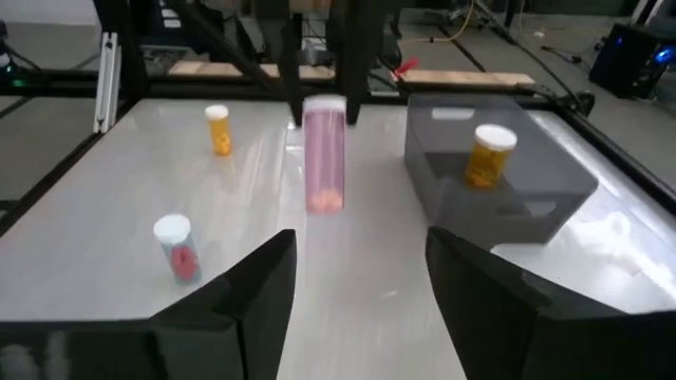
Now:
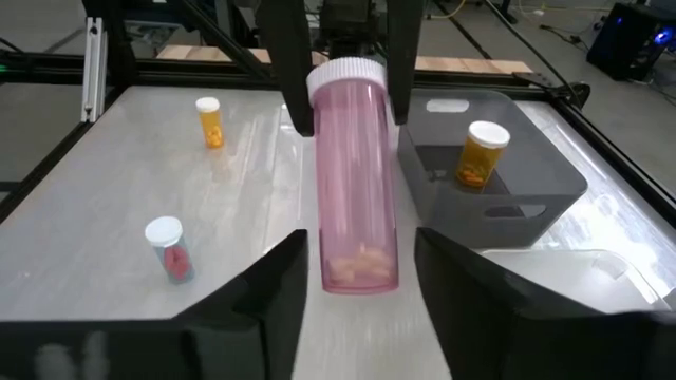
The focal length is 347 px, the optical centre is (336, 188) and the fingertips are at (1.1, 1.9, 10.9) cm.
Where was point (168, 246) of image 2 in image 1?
[176, 244]
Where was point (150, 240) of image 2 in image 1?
[158, 237]
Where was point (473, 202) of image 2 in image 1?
[484, 200]
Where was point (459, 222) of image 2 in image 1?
[470, 220]
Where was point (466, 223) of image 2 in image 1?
[478, 221]
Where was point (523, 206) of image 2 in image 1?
[534, 204]
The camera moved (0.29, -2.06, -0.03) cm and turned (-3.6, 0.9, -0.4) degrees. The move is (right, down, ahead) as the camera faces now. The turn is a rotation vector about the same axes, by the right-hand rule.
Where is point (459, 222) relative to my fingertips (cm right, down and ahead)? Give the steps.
Match in image 1: (470, 220)
Lens distortion: small
Without the rotation = (470, 220) rotated by (3.6, -0.9, 0.4) degrees = (463, 199)
Shift in y = 199 - 222 = -23 px
Pixels from centre = 199 - 188 = 11 px
Depth = (focal length * move down - pixels from centre * move ahead) / shift = (347 * (-2.06) - 11 * (-0.03)) / (-23) = (-714.82 - (-0.33)) / (-23) = -714.49 / (-23) = 31.1 cm
Right of the camera ~ 11.2 cm
Down from the camera ~ 3.1 cm
From the fingertips = (right, down, depth) - fingertips = (11.2, 3.1, 31.1) - (1.1, 1.9, 10.9) = (10.1, 1.2, 20.2) cm
Between the fingers? no
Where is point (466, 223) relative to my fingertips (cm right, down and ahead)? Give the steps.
Match in image 1: (478, 221)
Lens distortion: small
Without the rotation = (478, 221) rotated by (3.6, -0.9, 0.4) degrees = (471, 200)
Shift in y = 200 - 223 = -23 px
Pixels from centre = 200 - 188 = 12 px
Depth = (focal length * move down - pixels from centre * move ahead) / shift = (347 * (-2.06) - 12 * (-0.03)) / (-23) = (-714.82 - (-0.36)) / (-23) = -714.46 / (-23) = 31.1 cm
Right of the camera = (x - centre x) * depth / focal length = (466 - 336) * 31.1 / 347 = 11.7 cm
Down from the camera = (y - centre y) * depth / focal length = (223 - 188) * 31.1 / 347 = 3.1 cm
From the fingertips = (right, down, depth) - fingertips = (11.7, 3.1, 31.1) - (1.1, 1.9, 10.9) = (10.6, 1.2, 20.2) cm
Between the fingers? no
